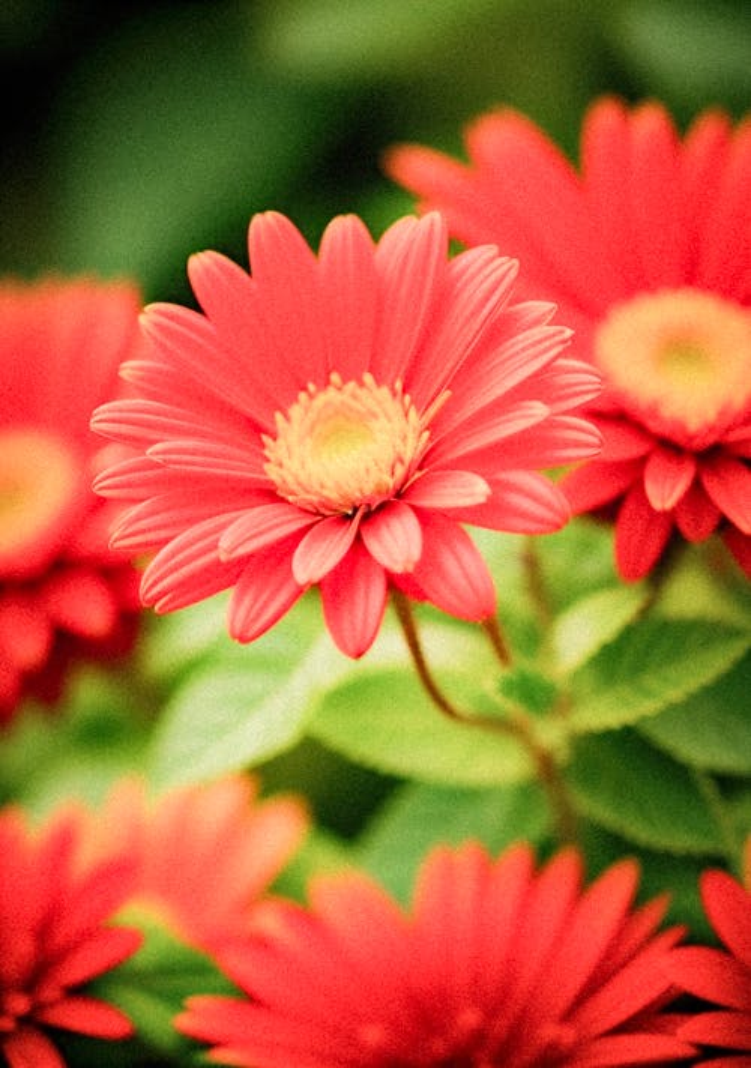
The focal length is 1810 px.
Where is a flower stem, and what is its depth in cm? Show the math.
Pixel: (491, 724)
Opposite edges: (392, 589), (576, 838)
Size in pixels = √((576 − 392)² + (838 − 589)²) = 310 px
Physical size ≈ 5.3 cm
Depth = focal length × physical size / size in pixels = 1810 × 5.3 / 310 = 30.9 cm
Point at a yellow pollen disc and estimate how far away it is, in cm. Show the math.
Pixel: (346, 445)
Opposite edges: (269, 475), (446, 395)
Size in pixels = √((446 − 269)² + (475 − 395)²) = 194 px
Physical size ≈ 3.1 cm
Depth = focal length × physical size / size in pixels = 1810 × 3.1 / 194 = 28.9 cm
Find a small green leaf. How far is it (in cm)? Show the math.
Pixel: (413, 732)
Opposite edges: (322, 702), (529, 771)
Size in pixels = √((529 − 322)² + (771 − 702)²) = 218 px
Physical size ≈ 3.8 cm
Depth = focal length × physical size / size in pixels = 1810 × 3.8 / 218 = 31.6 cm
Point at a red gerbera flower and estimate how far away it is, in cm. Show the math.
Pixel: (341, 425)
Opposite edges: (98, 488), (585, 367)
Size in pixels = √((585 − 98)² + (488 − 367)²) = 502 px
Physical size ≈ 7.7 cm
Depth = focal length × physical size / size in pixels = 1810 × 7.7 / 502 = 27.8 cm
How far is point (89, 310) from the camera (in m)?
0.369
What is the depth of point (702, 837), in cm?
30.3
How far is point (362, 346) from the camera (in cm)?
29.4
